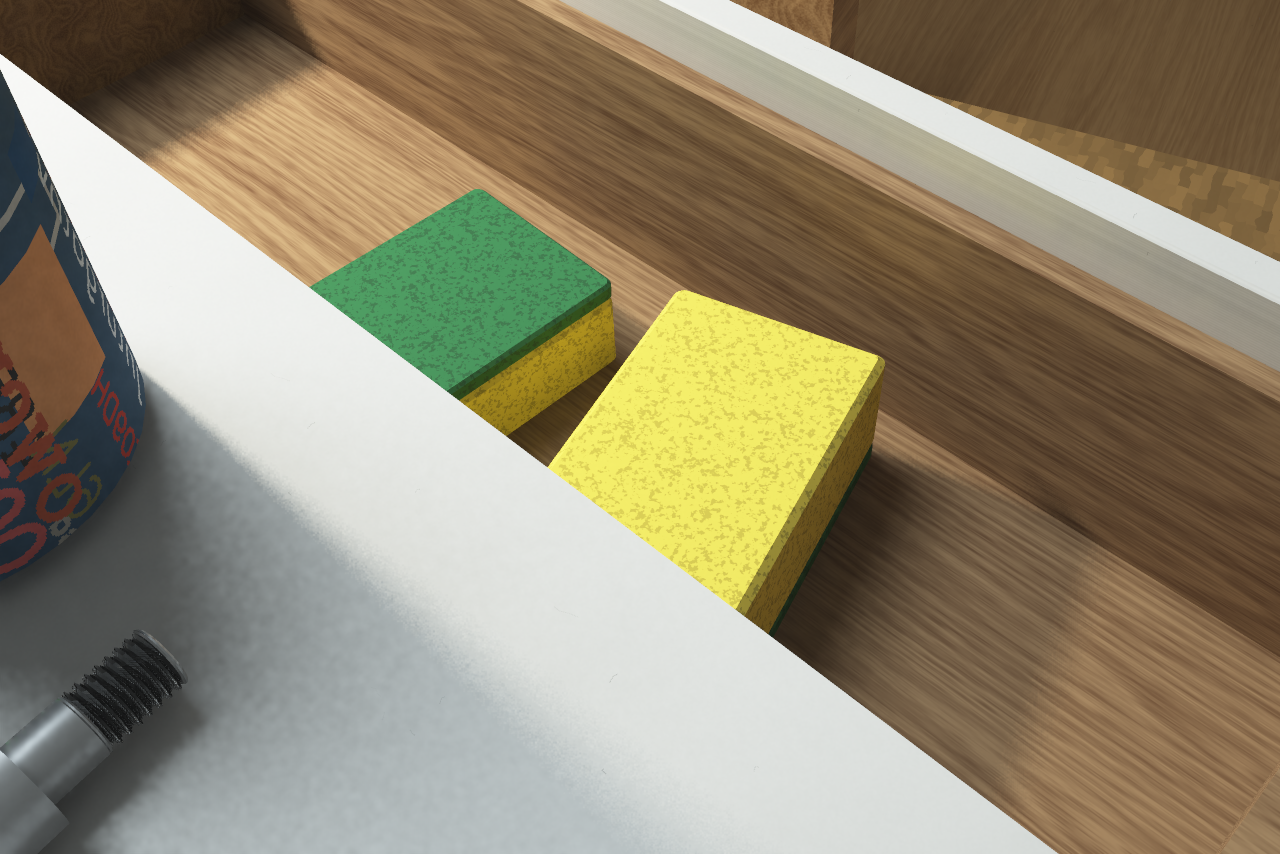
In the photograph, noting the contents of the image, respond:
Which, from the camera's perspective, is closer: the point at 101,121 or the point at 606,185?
the point at 606,185

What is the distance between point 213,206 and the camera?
0.454 m

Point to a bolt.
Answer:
(78, 738)

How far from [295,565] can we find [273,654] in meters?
0.018

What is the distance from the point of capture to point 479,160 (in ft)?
1.529

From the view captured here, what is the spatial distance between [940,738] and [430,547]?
0.482 ft

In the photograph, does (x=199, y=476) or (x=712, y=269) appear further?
(x=712, y=269)

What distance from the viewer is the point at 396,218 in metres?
0.447

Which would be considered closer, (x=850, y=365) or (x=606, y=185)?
(x=850, y=365)

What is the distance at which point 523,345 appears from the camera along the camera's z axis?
36.2 cm

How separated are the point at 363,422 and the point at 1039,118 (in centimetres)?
231.8

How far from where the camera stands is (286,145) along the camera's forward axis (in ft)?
1.559

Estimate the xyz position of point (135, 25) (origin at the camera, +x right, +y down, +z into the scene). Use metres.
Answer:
(-0.189, -0.150, 0.499)

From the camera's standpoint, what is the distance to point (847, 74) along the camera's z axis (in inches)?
13.20

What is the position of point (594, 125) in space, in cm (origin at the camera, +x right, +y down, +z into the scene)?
(-1.4, -9.1, 40.4)

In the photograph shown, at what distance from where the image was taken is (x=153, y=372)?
263 mm

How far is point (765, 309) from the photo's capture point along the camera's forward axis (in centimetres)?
39.7

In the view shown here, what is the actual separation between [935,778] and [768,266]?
20.7 cm
